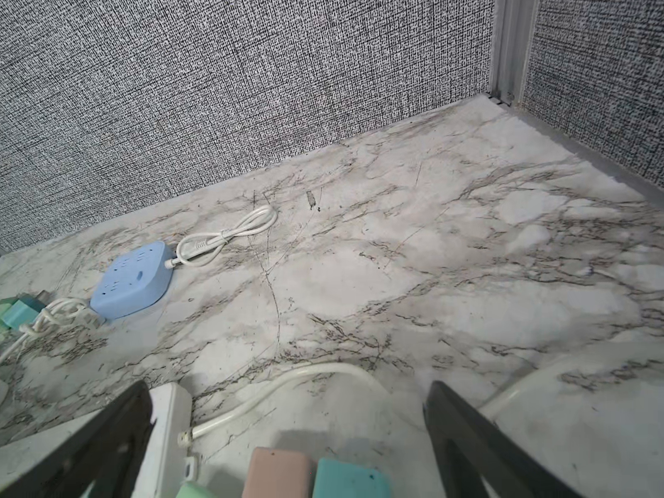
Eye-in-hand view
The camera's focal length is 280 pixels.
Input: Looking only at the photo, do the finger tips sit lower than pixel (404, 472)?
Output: no
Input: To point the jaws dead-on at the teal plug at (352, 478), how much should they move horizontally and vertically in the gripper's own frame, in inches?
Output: right 1.3 in and down 3.8 in
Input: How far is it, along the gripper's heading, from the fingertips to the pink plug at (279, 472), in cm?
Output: 3.2 cm
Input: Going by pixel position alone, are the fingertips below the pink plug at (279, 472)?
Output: no
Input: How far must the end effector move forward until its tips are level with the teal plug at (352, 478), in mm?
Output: 24 mm
